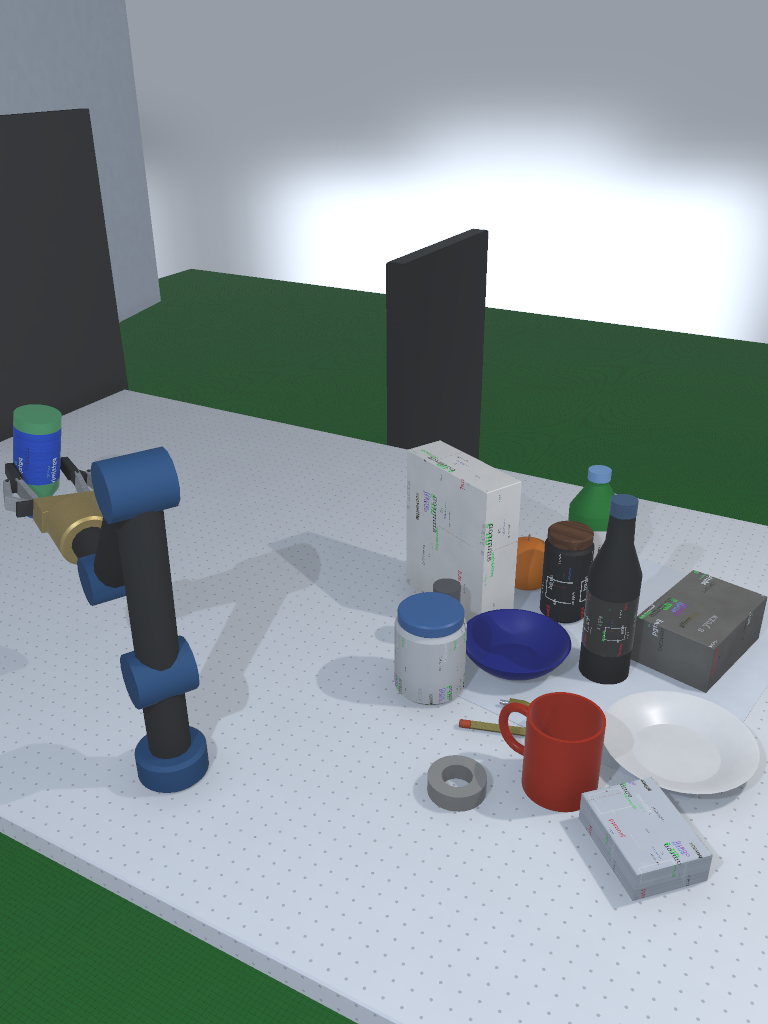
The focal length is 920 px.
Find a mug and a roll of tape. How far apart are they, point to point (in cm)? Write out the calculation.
Mug: at (554, 759), depth ≈ 89.0 cm
Roll of tape: at (456, 794), depth ≈ 91.3 cm
Gap in the image plane ≈ 10.2 cm
Depth gap = 91.3 - 89.0 = 2.3 cm
Distance = √(gap in the image plane² + depth gap²) = √(10.2² + 2.3²) = 10.5 cm
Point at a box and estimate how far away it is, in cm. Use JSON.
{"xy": [462, 526], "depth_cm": 115.3}
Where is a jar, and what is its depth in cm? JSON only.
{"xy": [566, 571], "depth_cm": 116.9}
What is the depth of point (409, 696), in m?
1.06
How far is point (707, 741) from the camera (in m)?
1.00
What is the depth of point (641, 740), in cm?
100.2
